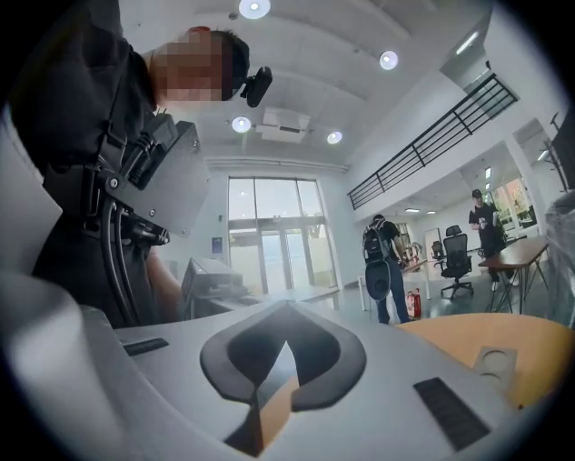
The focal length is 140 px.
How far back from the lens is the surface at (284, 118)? 15.4 ft.
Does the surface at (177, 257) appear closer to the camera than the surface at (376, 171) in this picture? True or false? True.
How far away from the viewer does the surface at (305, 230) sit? 22.4 ft.
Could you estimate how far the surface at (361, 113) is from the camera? 16.0 ft.
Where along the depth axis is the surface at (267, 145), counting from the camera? 20.9 ft.
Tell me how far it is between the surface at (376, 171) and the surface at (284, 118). 15.6 ft.
